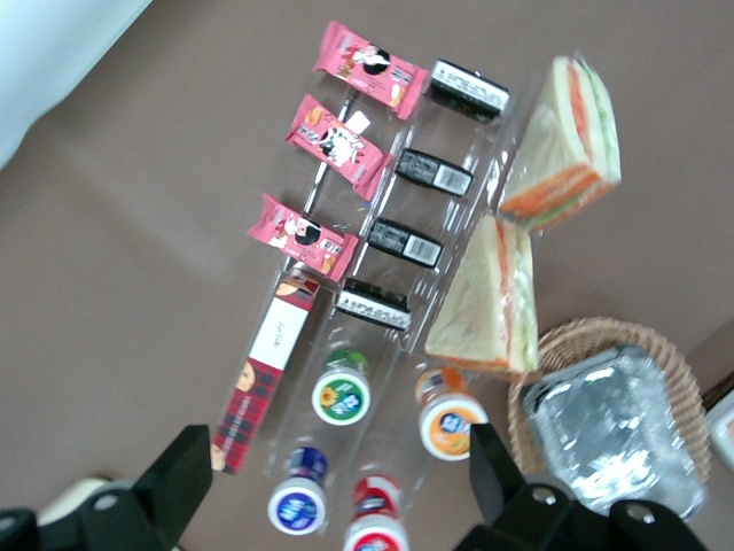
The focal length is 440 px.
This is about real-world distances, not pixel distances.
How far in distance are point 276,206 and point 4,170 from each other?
0.378 m

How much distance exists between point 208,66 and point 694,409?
73.4 centimetres

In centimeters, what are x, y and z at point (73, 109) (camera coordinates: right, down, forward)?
(-37.6, -21.0, 55.2)

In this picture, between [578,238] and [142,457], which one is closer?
[578,238]

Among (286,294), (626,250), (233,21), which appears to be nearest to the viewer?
(286,294)

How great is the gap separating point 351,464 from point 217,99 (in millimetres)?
503

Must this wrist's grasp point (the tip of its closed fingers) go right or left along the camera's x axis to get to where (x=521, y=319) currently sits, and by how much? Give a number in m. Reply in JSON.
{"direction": "right", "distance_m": 0.128}

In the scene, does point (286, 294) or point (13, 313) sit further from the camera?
point (13, 313)

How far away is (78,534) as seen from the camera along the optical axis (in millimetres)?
88

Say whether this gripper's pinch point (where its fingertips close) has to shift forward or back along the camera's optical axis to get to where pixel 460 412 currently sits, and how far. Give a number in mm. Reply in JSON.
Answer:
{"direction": "forward", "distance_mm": 207}

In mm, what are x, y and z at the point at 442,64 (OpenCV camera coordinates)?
(64, -193, 402)

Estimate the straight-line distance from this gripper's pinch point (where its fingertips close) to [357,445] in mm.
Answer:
457

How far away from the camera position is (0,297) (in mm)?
593

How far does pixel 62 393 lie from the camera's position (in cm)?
61.4

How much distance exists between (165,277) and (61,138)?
0.712 feet

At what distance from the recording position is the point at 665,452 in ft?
1.769

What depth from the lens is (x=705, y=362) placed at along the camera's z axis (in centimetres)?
59.3

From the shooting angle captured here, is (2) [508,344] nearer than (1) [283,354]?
Yes

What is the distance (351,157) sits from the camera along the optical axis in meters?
0.490

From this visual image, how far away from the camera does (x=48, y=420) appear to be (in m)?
0.621

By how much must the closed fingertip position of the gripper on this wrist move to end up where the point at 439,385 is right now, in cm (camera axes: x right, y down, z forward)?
(7.2, 4.7, 24.9)

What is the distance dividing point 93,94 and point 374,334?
464mm

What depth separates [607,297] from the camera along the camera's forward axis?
0.580m

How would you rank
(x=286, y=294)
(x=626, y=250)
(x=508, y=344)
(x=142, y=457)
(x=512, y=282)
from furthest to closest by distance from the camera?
(x=142, y=457), (x=626, y=250), (x=286, y=294), (x=512, y=282), (x=508, y=344)

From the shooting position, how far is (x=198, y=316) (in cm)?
59.3

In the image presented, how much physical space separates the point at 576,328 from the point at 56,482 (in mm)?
753

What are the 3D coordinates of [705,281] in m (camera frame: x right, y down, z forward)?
(0.439, 0.008, 0.575)
